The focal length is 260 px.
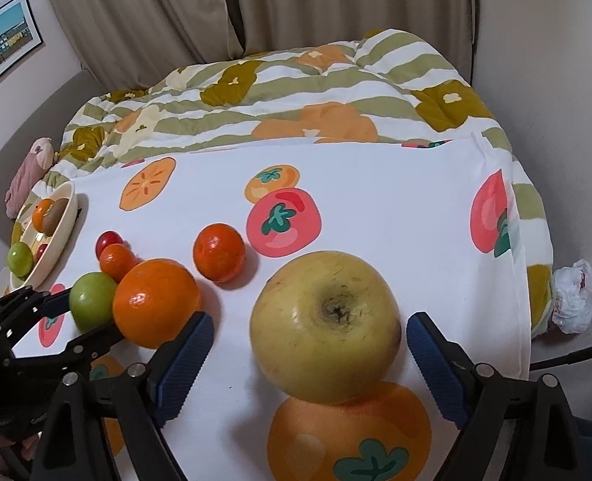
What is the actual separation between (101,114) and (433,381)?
5.113 ft

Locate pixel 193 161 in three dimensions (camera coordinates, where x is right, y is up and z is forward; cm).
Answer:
(-11.6, 9.0, 27.3)

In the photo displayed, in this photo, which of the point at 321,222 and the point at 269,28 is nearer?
the point at 321,222

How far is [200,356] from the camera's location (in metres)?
0.096

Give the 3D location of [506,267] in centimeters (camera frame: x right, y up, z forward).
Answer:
(10.6, -1.4, 10.0)

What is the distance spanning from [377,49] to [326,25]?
14.59 inches

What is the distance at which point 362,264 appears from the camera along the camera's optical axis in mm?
105

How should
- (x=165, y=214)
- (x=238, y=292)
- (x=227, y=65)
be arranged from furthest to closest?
(x=227, y=65), (x=165, y=214), (x=238, y=292)

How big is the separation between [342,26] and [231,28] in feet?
1.554

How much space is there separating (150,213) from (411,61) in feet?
2.691

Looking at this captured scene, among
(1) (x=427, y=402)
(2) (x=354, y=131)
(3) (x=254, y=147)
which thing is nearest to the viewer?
(1) (x=427, y=402)

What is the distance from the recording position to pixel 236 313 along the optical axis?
0.163 m

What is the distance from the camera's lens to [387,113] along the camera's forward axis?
1.660ft

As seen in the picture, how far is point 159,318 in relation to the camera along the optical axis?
4.98 inches

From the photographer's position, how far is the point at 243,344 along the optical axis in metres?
0.151

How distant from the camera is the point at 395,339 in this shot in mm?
95

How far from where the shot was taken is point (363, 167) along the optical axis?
0.211 metres

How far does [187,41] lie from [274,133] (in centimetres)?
99.9

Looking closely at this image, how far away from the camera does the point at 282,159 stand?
23.8 centimetres

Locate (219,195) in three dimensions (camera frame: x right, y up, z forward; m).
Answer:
(-0.069, 0.040, 0.228)

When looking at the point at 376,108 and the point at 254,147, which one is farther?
the point at 376,108

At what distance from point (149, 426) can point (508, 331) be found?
0.135 metres

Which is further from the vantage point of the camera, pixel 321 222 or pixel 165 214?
pixel 165 214
